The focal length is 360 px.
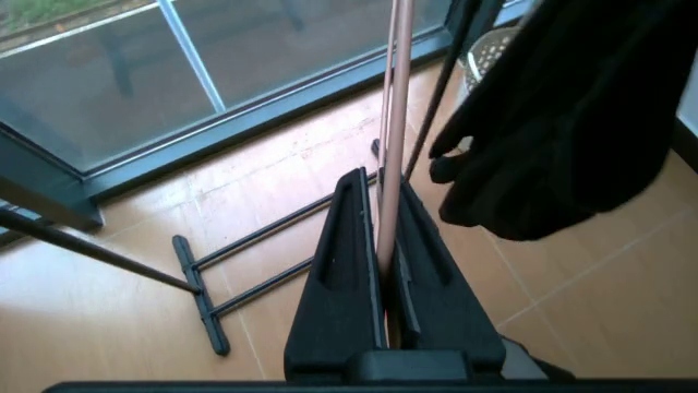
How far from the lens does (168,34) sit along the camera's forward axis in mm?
949

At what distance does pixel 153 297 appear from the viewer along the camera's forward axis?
1.113 metres

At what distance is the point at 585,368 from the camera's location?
3.369ft

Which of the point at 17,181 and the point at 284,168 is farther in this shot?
the point at 284,168

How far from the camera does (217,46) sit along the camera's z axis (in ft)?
3.468

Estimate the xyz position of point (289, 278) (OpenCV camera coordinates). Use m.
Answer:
(-0.177, 0.259, 1.136)

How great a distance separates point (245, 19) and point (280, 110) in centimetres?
36.2

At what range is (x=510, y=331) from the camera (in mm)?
1073

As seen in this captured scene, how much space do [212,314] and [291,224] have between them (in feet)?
1.210

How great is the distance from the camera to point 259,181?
1265mm

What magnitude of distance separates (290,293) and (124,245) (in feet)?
1.912

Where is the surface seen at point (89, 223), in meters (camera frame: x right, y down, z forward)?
(-0.835, 0.084, 1.157)

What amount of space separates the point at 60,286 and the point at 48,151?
0.429 m

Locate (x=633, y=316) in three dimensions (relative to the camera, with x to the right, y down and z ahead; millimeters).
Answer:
(889, 365, 1086)

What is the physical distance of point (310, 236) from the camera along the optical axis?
118.6 cm

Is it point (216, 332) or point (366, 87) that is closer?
point (216, 332)

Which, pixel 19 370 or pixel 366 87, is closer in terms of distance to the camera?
pixel 19 370

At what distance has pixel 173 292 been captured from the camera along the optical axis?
1.120 metres

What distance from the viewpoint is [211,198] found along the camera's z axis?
124.1 centimetres

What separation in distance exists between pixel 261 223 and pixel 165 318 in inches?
16.08

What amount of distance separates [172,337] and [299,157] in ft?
2.328
